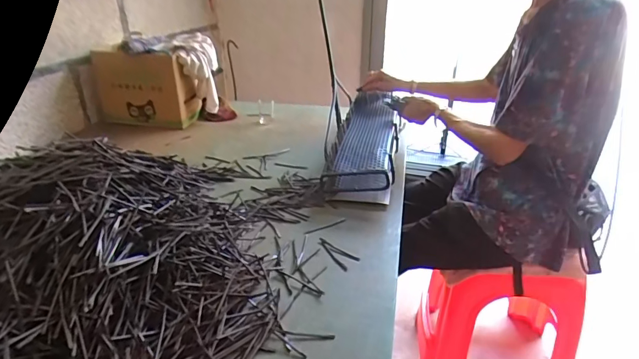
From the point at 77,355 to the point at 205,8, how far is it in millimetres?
2089

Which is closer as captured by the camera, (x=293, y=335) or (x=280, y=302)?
(x=293, y=335)

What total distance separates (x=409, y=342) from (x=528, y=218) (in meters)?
0.65

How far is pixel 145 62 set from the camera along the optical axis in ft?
4.39

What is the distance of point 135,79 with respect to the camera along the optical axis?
54.41 inches

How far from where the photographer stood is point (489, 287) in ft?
3.35

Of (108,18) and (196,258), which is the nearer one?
(196,258)

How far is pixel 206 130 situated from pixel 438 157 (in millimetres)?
1494

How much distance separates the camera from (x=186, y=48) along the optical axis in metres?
1.34

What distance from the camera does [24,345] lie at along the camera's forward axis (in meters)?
0.49

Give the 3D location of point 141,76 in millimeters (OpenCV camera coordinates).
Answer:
(-577, -334, 1367)

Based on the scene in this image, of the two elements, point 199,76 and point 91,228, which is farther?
point 199,76

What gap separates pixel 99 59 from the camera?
1.37m

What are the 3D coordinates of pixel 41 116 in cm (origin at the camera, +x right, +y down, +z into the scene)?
(-85.2, -19.3, 129.2)

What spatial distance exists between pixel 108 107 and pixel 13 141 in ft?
1.05

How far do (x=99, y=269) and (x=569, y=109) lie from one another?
0.86 metres

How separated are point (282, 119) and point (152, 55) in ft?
1.53

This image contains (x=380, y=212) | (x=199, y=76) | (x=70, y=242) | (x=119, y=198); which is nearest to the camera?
(x=70, y=242)

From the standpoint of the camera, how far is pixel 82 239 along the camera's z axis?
21.45 inches

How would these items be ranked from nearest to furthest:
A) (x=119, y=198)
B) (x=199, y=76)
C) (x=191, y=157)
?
(x=119, y=198) → (x=191, y=157) → (x=199, y=76)

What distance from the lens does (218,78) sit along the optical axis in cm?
255.5

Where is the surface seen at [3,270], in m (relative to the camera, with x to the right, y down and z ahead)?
(-0.379, 0.109, 0.504)

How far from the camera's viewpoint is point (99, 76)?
55.34 inches
